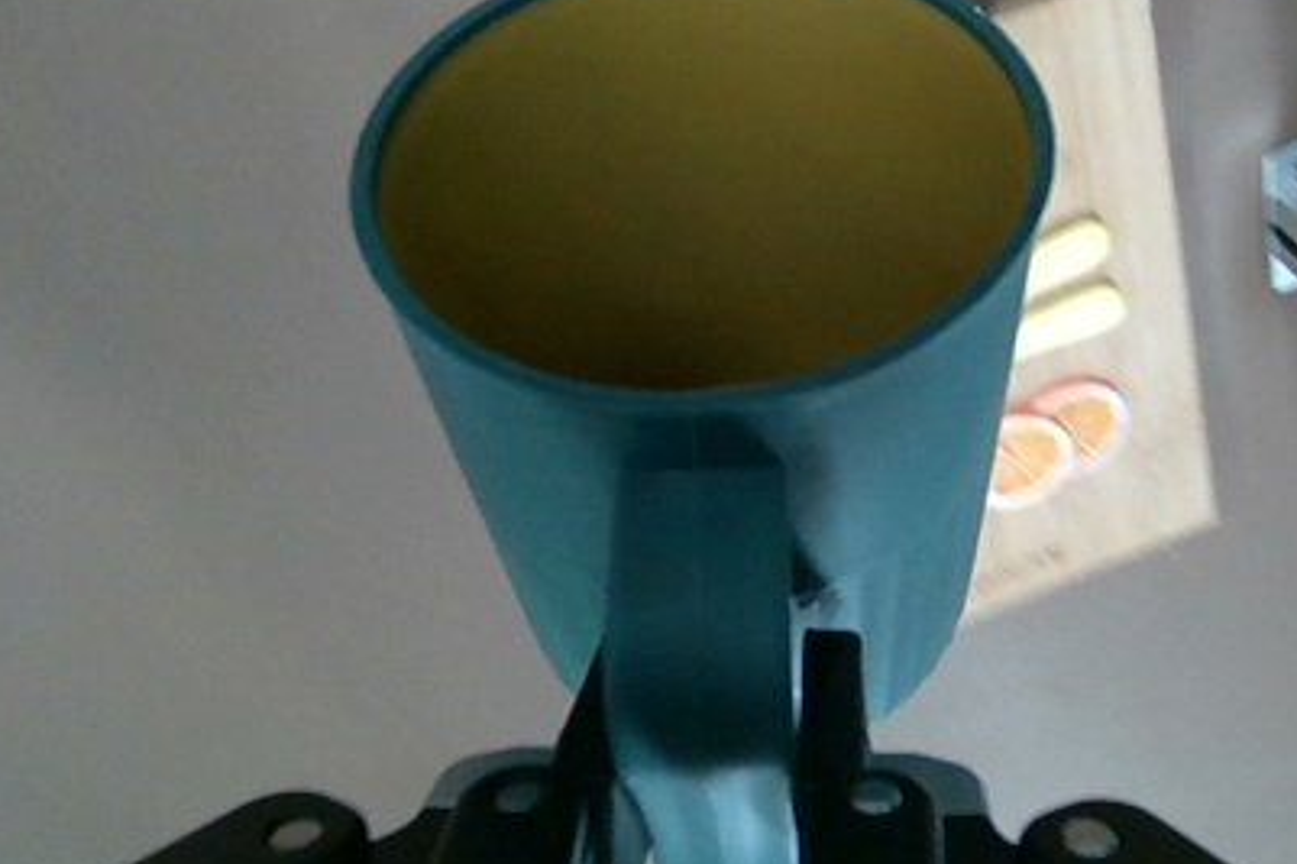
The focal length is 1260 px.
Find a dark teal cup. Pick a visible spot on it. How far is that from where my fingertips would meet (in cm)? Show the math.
Where the fingertips would meet: at (727, 750), depth ≈ 16.4 cm
Dark teal cup: at (700, 199), depth ≈ 18.5 cm
Ahead = object depth - fingertip depth = 18.5 - 16.4 = 2.1 cm
Right of the fingertips ≈ -0.5 cm
Down from the fingertips ≈ -7.4 cm
Distance = sqrt(ahead^2 + right^2 + down^2) = sqrt(2.1^2 + (-0.5)^2 + (-7.4)^2) = 7.7 cm
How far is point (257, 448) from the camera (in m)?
0.523
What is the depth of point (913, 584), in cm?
16.1
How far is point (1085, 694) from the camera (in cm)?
75.6
